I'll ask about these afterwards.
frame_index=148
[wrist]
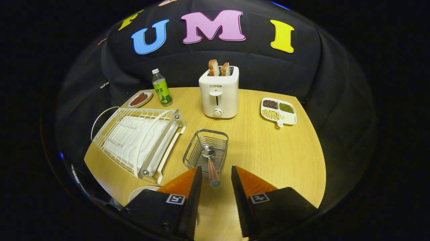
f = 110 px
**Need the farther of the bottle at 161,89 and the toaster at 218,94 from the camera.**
the bottle

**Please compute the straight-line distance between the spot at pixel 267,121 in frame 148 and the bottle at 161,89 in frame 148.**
43.7 centimeters

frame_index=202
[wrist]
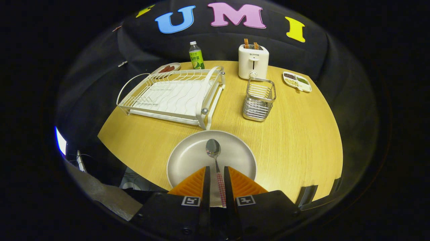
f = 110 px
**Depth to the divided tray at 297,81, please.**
37.9 centimeters

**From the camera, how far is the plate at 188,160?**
23.5 centimeters

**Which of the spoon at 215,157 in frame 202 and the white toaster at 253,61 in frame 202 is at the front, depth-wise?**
the spoon

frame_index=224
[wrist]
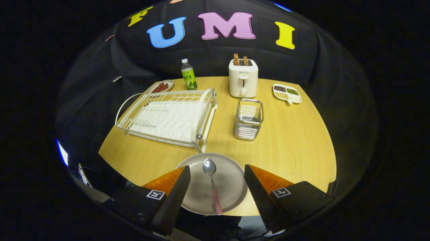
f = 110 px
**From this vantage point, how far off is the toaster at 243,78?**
37.0 centimeters

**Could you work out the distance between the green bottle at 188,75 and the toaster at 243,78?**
26.1 centimeters

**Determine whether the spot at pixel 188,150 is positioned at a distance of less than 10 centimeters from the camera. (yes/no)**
no

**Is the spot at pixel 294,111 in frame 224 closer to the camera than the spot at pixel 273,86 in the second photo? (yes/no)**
no

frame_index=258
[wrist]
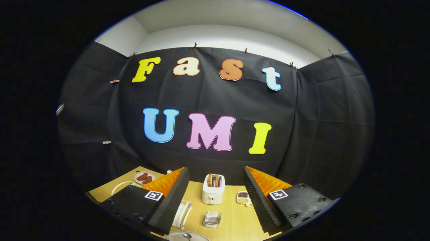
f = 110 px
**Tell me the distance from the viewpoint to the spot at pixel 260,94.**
83.2 centimeters

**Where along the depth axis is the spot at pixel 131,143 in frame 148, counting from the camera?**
31.4 centimeters

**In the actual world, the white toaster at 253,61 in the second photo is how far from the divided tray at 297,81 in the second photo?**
25.2 centimeters

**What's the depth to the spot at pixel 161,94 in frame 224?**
44.7 centimeters

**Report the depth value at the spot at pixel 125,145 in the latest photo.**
74.8 centimeters

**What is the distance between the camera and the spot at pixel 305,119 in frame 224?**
34.3 centimeters

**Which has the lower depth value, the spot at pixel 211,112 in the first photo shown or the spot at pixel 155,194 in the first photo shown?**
the spot at pixel 155,194 in the first photo shown

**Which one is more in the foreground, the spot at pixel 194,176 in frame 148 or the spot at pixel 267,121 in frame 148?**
the spot at pixel 194,176 in frame 148

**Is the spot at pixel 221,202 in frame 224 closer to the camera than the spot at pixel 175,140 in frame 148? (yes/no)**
yes

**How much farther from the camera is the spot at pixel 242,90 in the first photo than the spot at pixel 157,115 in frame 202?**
21.9 centimeters

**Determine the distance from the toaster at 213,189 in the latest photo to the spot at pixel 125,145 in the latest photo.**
91.4 centimeters

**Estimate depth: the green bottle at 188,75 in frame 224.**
46.2 centimeters

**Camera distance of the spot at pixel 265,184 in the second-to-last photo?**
8.4 centimeters

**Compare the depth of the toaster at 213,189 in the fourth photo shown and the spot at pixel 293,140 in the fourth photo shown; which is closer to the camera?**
the toaster at 213,189 in the fourth photo shown

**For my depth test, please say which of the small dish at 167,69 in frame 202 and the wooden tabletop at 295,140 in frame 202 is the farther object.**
the small dish

